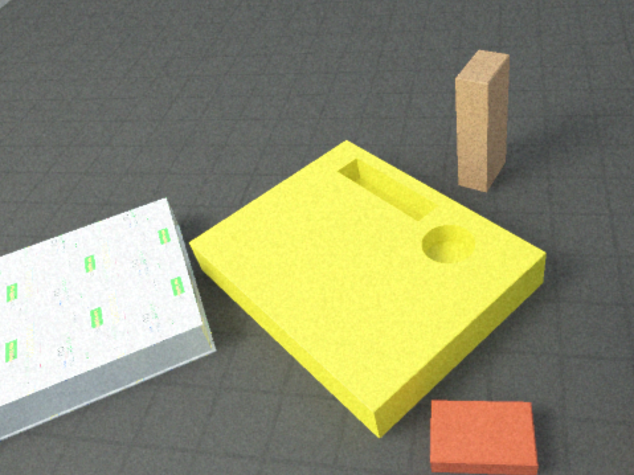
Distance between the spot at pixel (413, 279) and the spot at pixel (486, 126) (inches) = 5
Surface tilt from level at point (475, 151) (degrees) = 90
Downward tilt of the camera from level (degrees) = 44
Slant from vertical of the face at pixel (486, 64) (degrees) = 90
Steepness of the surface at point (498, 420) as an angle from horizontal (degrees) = 0
